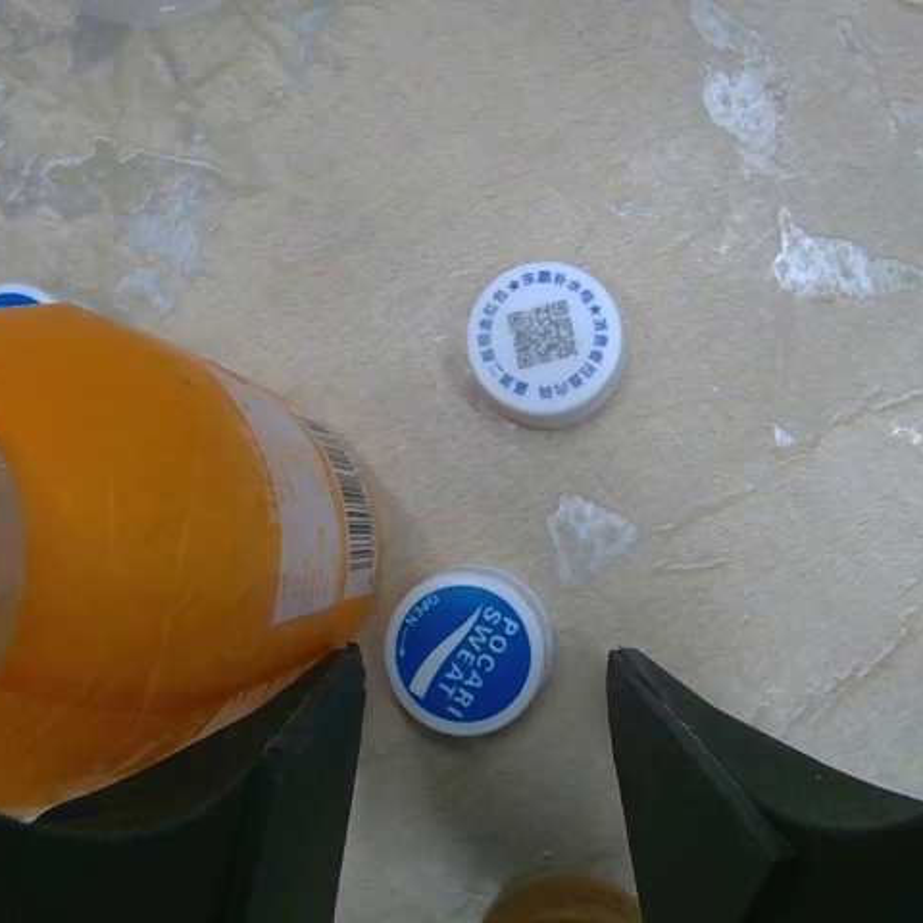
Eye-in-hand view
> Find the distance between the blue cap at pixel (470, 648) and the camera. Roughly is fine.
Approximately 150 millimeters.
> I want to know how far the squat orange bottle at pixel (110, 539) is from the blue cap at pixel (470, 648). Roughly is fine.
76 millimeters or so.
> How far does the squat orange bottle at pixel (110, 539) lie from the point of view of this shot? Roughly is fine.
About 87 millimeters from the camera.
